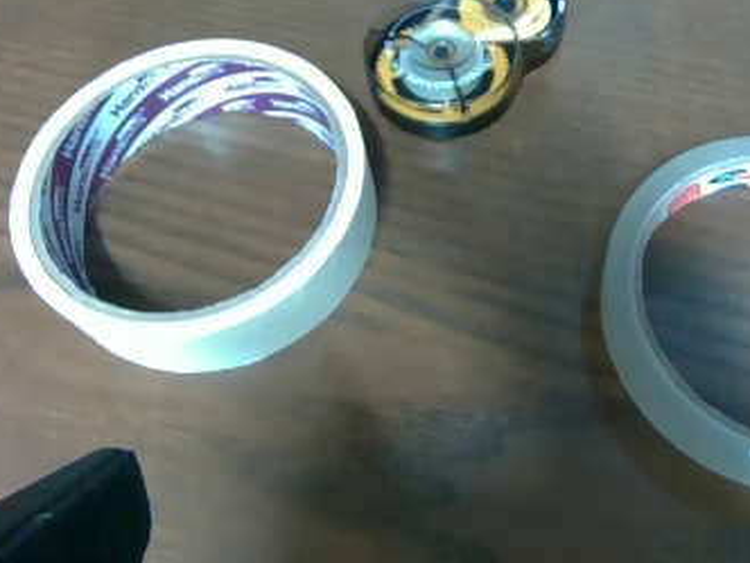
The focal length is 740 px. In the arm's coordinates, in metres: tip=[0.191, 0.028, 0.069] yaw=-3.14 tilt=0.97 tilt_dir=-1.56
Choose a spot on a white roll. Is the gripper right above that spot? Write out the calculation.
White roll: at (190, 195)
Where the gripper would land: (473, 556)
Offset right in the picture ≈ -0.083 m
Offset up in the picture ≈ 0.095 m
Picture right, in the arm's axes = (cos(yaw), sin(yaw)) = (cos(-3.14), sin(-3.14)) = (-1.000, -0.002)
Picture up, in the arm's axes = (-sin(yaw), cos(yaw)) = (0.002, -1.000)
Move = offset right × picture right + offset up × picture up = -0.083 × (-1.000, -0.002) + 0.095 × (0.002, -1.000) = (0.083, -0.095) m
Target = tip + move = (0.191, 0.028) + (0.083, -0.095) = (0.274, -0.067) m
Length of the move = √(0.083² + (-0.095)²) = 0.126 m
Lined up (within 0.02 m)? 0.126 ≥ 0.02, so no
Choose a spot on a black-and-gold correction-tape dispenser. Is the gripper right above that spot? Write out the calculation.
Black-and-gold correction-tape dispenser: at (471, 46)
Where the gripper would land: (473, 556)
Offset right in the picture ≈ -0.003 m
Offset up in the picture ≈ 0.140 m
Picture right, in the arm's axes = (cos(yaw), sin(yaw)) = (cos(-3.14), sin(-3.14)) = (-1.000, -0.002)
Picture up, in the arm's axes = (-sin(yaw), cos(yaw)) = (0.002, -1.000)
Move = offset right × picture right + offset up × picture up = -0.003 × (-1.000, -0.002) + 0.140 × (0.002, -1.000) = (0.003, -0.140) m
Target = tip + move = (0.191, 0.028) + (0.003, -0.140) = (0.194, -0.112) m
Length of the move = √(0.003² + (-0.140)²) = 0.140 m
Lined up (within 0.02 m)? 0.140 ≥ 0.02, so no
